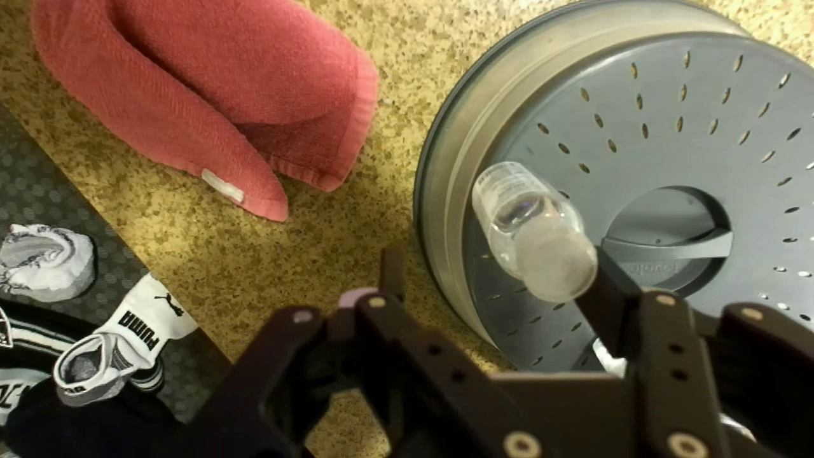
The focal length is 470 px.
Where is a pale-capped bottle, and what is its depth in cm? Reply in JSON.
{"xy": [527, 222], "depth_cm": 16.1}
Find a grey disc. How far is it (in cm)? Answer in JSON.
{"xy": [674, 158], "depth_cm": 23.1}
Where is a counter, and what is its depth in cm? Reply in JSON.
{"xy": [286, 266], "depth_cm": 34.1}
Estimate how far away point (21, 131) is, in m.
0.497
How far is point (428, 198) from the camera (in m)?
0.303
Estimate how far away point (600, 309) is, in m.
0.153
